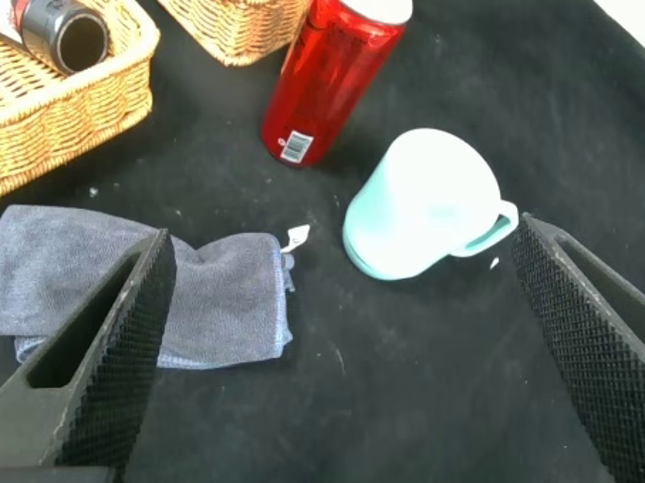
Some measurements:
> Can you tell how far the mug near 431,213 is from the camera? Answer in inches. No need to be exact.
~11 inches
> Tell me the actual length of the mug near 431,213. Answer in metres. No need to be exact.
~0.11 metres
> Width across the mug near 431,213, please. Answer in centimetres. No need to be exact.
~8 centimetres
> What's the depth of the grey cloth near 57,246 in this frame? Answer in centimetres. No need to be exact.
~24 centimetres
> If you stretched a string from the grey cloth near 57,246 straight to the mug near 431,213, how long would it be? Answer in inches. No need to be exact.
~8 inches
